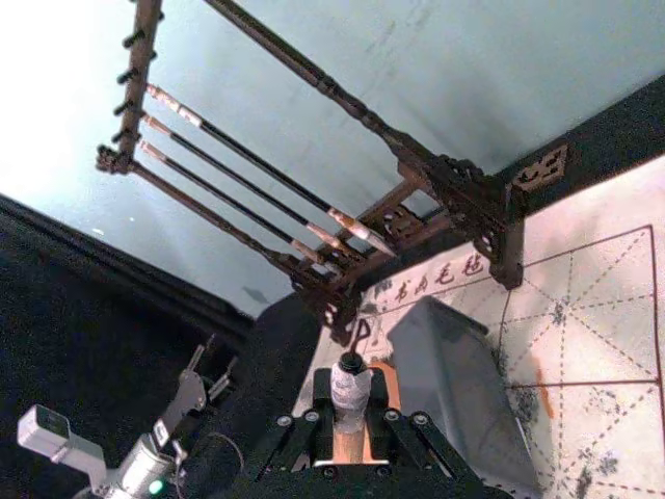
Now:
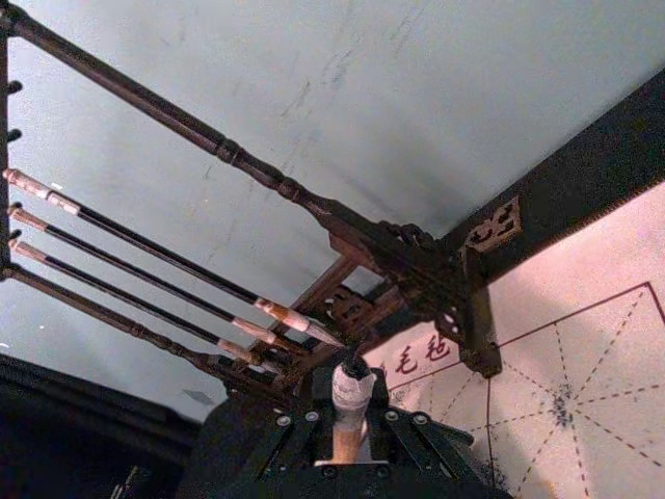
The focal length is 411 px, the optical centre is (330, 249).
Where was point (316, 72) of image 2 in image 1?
[402, 14]
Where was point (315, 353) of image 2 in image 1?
[370, 260]
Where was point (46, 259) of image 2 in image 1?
[166, 160]
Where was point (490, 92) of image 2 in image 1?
[559, 45]
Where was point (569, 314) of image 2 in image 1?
[584, 245]
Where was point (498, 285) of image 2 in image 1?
[533, 218]
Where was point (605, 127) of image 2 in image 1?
[661, 87]
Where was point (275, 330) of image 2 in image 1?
[340, 236]
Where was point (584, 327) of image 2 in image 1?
[592, 256]
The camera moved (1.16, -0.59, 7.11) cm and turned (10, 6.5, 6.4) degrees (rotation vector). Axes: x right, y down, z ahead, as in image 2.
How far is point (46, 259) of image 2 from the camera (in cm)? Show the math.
In image 1: (166, 160)
Lens distortion: small
With the camera's turn undone = (166, 160) rotated by (-10, -6.5, -6.4) degrees = (108, 252)
Shift in x = 108 − 46 = 62 px
Pixels from centre = 108 − 330 = -222 px
Depth = (focal length × move right − pixels from centre × move ahead) / shift = (411 × 1.16 − (-222) × 7.11) / 62 = (476.76 − (-1578.42)) / 62 = 2055.18 / 62 = 33.1 cm
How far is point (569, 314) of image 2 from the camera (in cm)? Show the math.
In image 1: (584, 245)
Lens distortion: small
With the camera's turn undone = (584, 245) rotated by (-10, -6.5, -6.4) degrees = (527, 291)
Shift in x = 527 − 569 = -42 px
Pixels from centre = 527 − 330 = 197 px
Depth = (focal length × move right − pixels from centre × move ahead) / shift = (411 × 1.16 − 197 × 7.11) / (-42) = (476.76 − 1400.67) / (-42) = -923.91 / (-42) = 22.0 cm
